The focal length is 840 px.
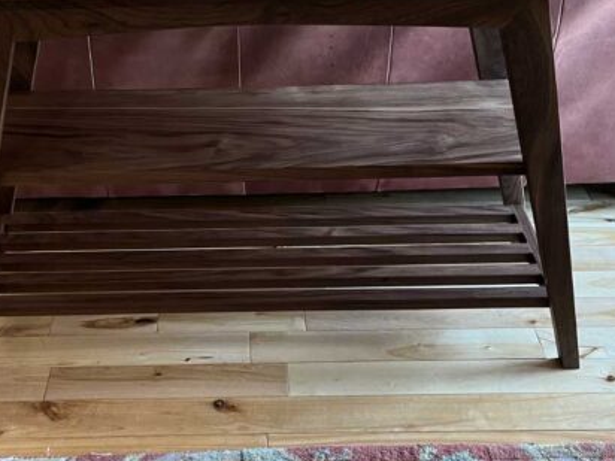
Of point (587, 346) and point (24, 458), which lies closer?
point (24, 458)

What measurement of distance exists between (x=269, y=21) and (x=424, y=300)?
0.55 metres

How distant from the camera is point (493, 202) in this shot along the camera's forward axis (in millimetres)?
1850

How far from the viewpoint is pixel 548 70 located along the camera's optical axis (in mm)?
1224

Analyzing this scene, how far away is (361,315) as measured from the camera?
1558 mm

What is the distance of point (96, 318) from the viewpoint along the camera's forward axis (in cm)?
152

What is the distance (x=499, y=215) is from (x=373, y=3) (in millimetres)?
600

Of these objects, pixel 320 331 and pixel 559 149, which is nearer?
pixel 559 149

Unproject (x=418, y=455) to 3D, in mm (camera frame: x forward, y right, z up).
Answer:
(1274, 163, -334)

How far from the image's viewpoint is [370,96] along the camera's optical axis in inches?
55.8

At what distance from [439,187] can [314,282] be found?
0.47m

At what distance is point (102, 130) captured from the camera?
52.4 inches

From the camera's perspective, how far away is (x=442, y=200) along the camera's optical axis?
1.85 metres

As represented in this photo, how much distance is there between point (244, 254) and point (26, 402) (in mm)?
445

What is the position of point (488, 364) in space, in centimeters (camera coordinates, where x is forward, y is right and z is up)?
(146, 30, -23)

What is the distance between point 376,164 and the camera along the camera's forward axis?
1277 millimetres

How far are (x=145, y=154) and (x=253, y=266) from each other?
291mm

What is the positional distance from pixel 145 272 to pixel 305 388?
336mm

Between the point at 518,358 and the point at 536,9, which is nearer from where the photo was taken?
the point at 536,9

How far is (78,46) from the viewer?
4.93 ft

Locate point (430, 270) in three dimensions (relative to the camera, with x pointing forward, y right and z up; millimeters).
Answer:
(1479, 210, -69)
